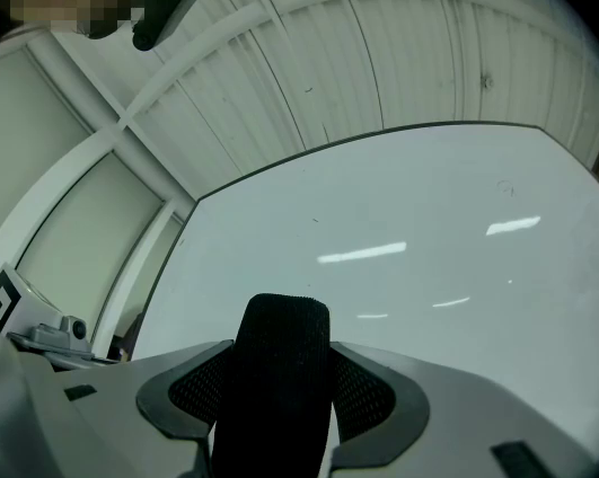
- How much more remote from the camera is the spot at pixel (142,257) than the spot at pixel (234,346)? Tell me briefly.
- That's about 884 mm.
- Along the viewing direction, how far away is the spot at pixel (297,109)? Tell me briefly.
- Its depth is about 1143 mm.
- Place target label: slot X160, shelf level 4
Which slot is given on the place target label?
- X160
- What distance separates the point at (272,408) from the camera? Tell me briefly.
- Approximately 67 mm.
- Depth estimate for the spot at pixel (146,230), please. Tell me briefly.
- Roughly 1087 mm.
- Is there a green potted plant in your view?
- No, there isn't.
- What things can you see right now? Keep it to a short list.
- Whiteboard, black fuzzy-looking object, gripper parts, pale panelled wall or ceiling
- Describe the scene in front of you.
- A large, mostly blank white board with a dark edge fills much of the view, with bright streaks of light reflected on it. In the foreground, a black, rounded object sits between grey and black gripper parts. Pale ribbed panels and white beams are visible behind, and a small grey device with a round dark lens is at the left.
